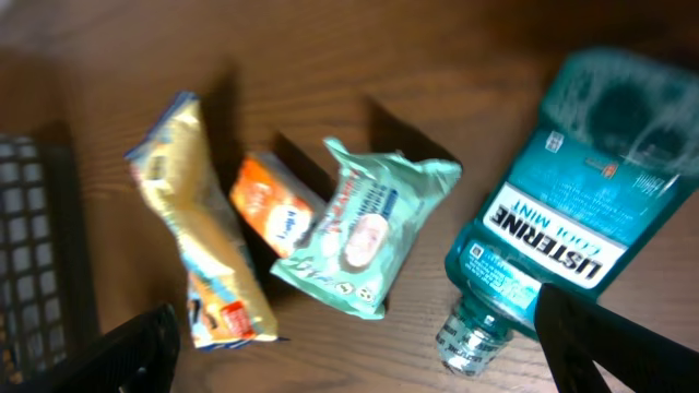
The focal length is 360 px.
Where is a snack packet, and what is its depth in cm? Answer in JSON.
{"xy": [277, 203], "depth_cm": 25.1}
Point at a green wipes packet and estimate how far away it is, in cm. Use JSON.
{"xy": [343, 265], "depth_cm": 22.0}
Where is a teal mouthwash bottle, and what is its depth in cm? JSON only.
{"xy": [597, 181], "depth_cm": 15.5}
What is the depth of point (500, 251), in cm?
17.7
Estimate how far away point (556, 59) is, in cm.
18.8
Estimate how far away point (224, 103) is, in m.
0.325
